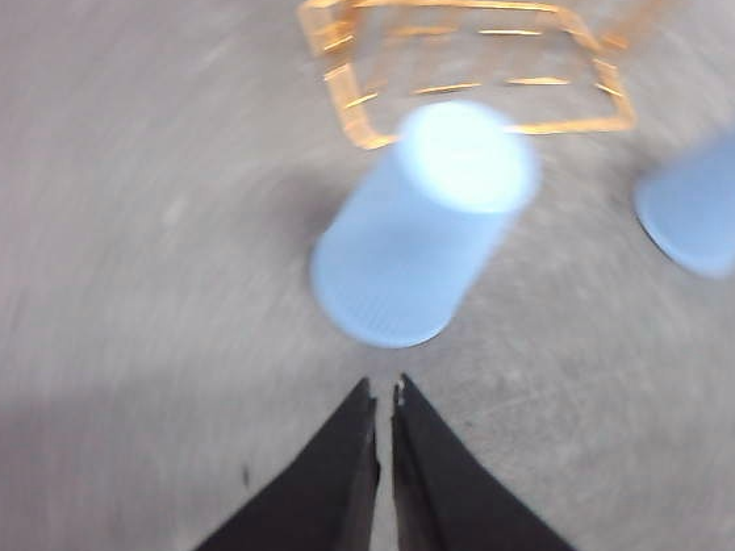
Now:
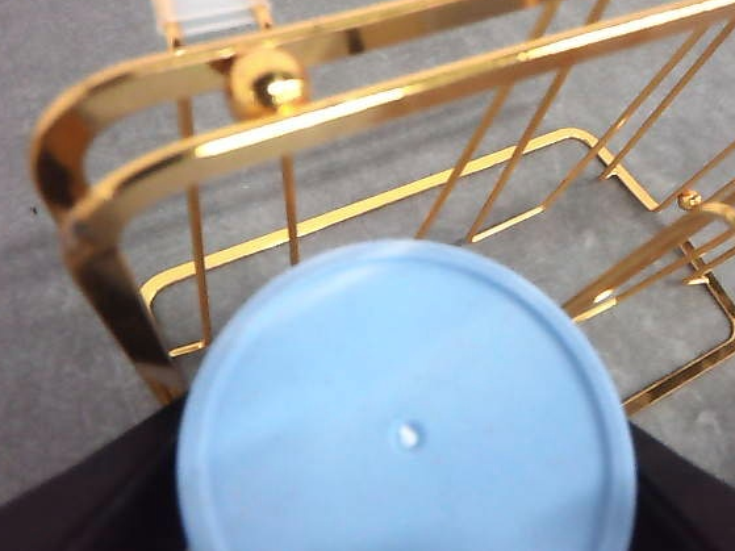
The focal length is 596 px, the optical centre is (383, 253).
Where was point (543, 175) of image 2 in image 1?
[528, 20]
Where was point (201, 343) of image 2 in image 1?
[334, 33]
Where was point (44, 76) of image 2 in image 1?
out of view
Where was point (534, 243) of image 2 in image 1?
[516, 47]
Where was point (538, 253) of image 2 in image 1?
[517, 52]
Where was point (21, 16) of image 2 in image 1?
out of view
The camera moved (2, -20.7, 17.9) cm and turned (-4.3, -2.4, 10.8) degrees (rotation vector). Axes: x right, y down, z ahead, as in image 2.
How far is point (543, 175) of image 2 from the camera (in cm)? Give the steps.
Match in image 1: (528, 20)
Lens distortion: small
Without the rotation = (528, 20) rotated by (4.3, 2.4, -10.8) degrees = (507, -62)
Shift in y = -62 - 175 = -237 px
Pixels from centre = -62 - 253 = -315 px
Depth = (focal length * move down - pixels from centre * move ahead) / shift = (596 * (-20.7) - (-315) * 17.9) / (-237) = (-12337.2 - (-5638.5)) / (-237) = -6698.7 / (-237) = 28.3 cm
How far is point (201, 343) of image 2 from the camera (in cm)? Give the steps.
Match in image 1: (334, 33)
Lens distortion: small
Without the rotation = (334, 33) rotated by (4.3, 2.4, -10.8) degrees = (312, -7)
Shift in y = -7 - 343 = -350 px
Pixels from centre = -7 - 253 = -260 px
Depth = (focal length * move down - pixels from centre * move ahead) / shift = (596 * (-20.7) - (-260) * 17.9) / (-350) = (-12337.2 - (-4654)) / (-350) = -7683.2 / (-350) = 22.0 cm
